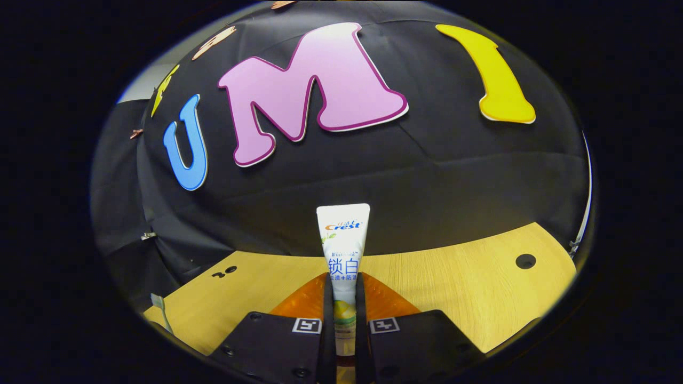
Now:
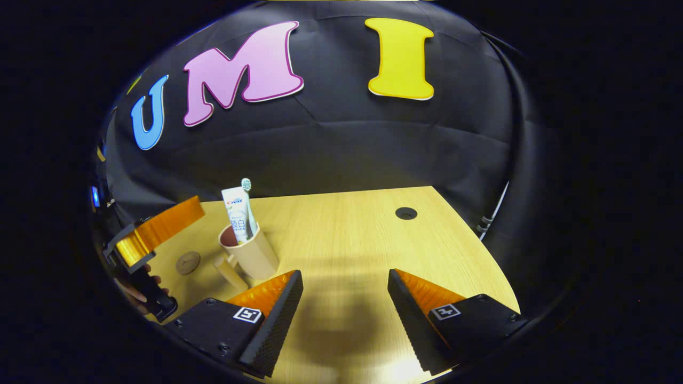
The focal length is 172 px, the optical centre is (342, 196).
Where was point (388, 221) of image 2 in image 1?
[511, 274]
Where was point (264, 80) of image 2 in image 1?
[348, 99]
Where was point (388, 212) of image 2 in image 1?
[508, 263]
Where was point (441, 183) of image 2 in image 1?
[544, 217]
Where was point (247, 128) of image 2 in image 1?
[332, 171]
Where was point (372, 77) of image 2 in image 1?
[480, 96]
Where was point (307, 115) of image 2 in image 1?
[418, 151]
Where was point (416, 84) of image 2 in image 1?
[520, 104]
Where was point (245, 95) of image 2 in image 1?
[323, 121]
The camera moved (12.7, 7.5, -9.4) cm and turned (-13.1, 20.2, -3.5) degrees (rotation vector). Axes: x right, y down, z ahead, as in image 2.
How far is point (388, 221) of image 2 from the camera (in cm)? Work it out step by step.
In image 1: (511, 274)
Lens distortion: too large to triangulate
Estimated depth: about 40.5 cm
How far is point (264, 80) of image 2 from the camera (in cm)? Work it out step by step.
In image 1: (348, 99)
Lens distortion: too large to triangulate
Estimated depth: about 28.5 cm
